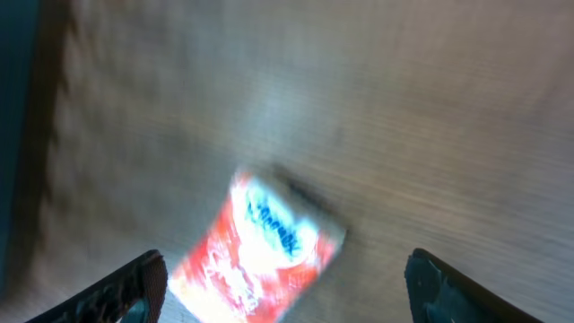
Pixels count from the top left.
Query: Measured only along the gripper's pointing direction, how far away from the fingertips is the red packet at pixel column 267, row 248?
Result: About 3.5 cm along the axis.
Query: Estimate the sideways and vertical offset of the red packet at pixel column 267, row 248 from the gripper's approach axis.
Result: Go 0.8 cm left and 2.4 cm down.
